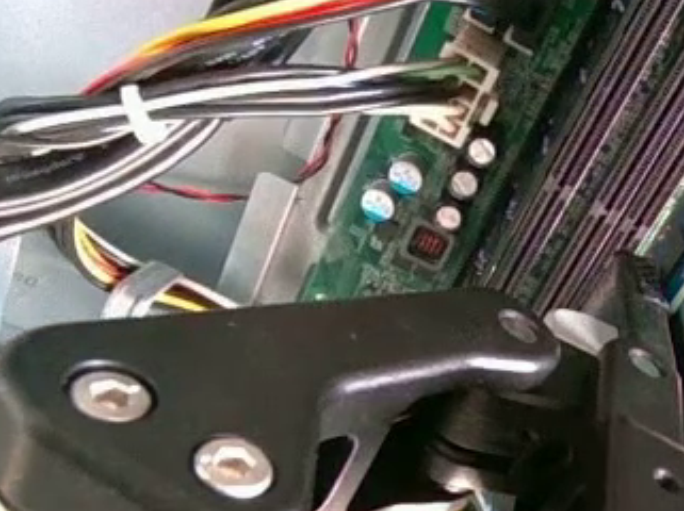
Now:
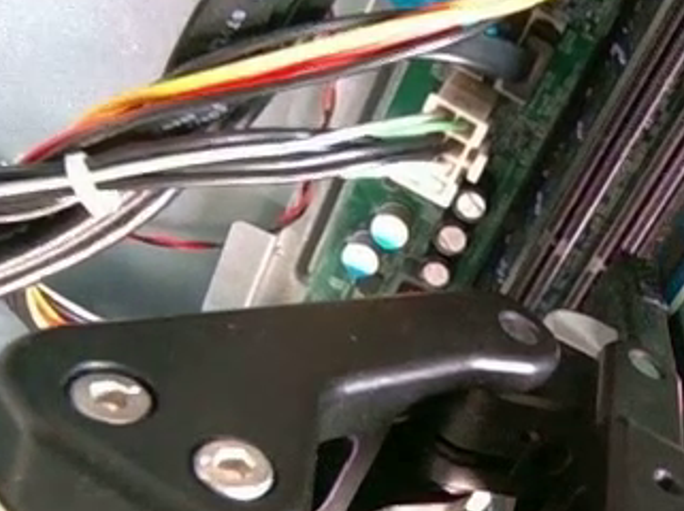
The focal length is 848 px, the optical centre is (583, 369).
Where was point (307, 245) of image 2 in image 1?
[329, 192]
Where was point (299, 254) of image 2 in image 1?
[320, 203]
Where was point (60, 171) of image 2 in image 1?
[116, 101]
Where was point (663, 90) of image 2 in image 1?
[659, 43]
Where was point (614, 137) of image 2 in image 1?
[614, 87]
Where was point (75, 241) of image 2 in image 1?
[128, 168]
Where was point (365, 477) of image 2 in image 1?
on the gripper
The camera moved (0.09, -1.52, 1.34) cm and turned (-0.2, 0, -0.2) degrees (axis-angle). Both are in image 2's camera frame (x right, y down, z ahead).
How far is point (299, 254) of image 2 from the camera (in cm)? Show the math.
Same point in image 1: (320, 203)
Lens distortion: small
Without the rotation = (320, 203) rotated by (0.2, 0, 0.2) degrees = (320, 199)
Disparity in y = 199 - 254 = -55 px
Pixels from centre = 199 - 369 = -170 px
Depth = (focal length * move down - pixels from centre * move ahead) / disparity = (848 * (-1.52) - (-170) * 1.34) / (-55) = (-1288.96 - (-227.8)) / (-55) = -1061.16 / (-55) = 19.3 cm
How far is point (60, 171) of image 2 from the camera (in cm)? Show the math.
Same point in image 1: (116, 101)
Lens distortion: too large to triangulate
Estimated depth ~ 12.2 cm
